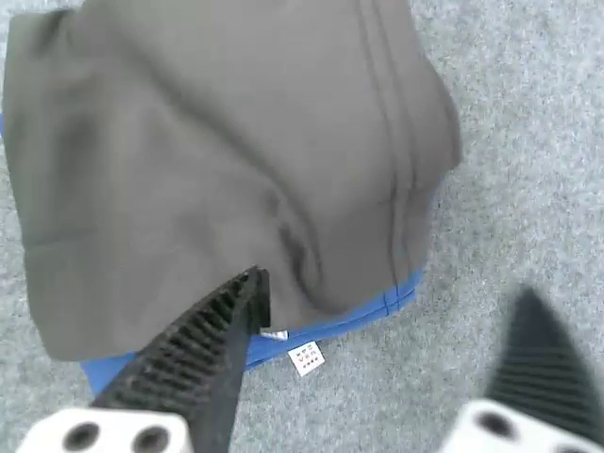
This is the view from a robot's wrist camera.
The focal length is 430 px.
**How far back from the lens is the small white tag seen at (304, 357)? Give it in centimetres. Round it. Say it as you would aloud.**
Twenty-one centimetres

**How far back from the lens is point (548, 157)? Give it in centimetres. Round it. Say it as you would aloud.**
Twenty-four centimetres

**How far back from the lens is point (526, 239)? Give it in centimetres. Round it. Say it as you would aloud.**
Twenty-four centimetres

**How far back from the lens is point (424, 46)? Give it in centimetres. Round it. Say it as you would aloud.**
Twenty-four centimetres

**How far back from the lens is point (339, 425)? Give it in centimetres. Round it. Say it as you would aloud.**
Twenty-two centimetres

**How far back from the lens is point (525, 127)? Give it in centimetres. Round it. Say it as you would aloud.**
Twenty-four centimetres

**How far off is point (594, 327) from whoever took this picture? Give it in centimetres. Round it. Say it as you would aloud.**
Twenty-four centimetres

